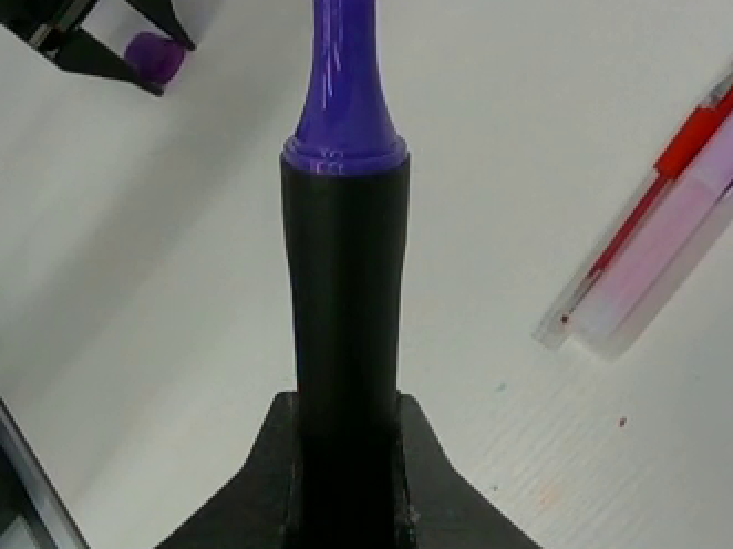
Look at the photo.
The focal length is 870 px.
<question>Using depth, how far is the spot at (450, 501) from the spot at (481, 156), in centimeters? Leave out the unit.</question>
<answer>30.1</answer>
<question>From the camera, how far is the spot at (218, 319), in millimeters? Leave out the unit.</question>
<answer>416</answer>
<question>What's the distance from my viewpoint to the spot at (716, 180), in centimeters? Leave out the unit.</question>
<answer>32.0</answer>
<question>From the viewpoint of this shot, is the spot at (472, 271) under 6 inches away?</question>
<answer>Nope</answer>
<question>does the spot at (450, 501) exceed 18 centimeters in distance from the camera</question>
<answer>Nope</answer>
